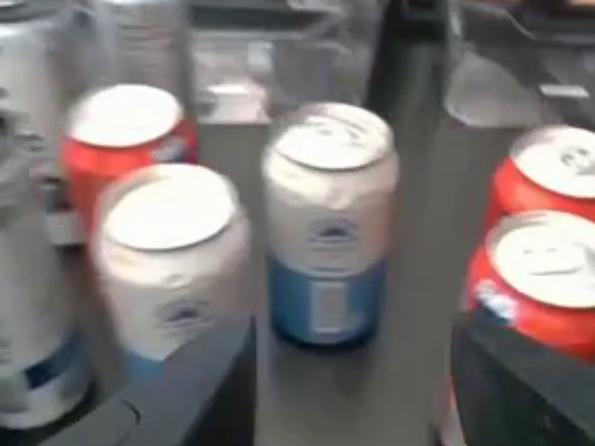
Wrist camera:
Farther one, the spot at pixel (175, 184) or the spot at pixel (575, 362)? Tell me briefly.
The spot at pixel (175, 184) is the more distant one.

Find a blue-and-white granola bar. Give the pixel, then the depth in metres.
I'd need a view that shows the blue-and-white granola bar, and this one doesn't.

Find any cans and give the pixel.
(331, 217)

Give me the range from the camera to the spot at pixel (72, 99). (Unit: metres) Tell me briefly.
Its depth is about 0.37 metres.

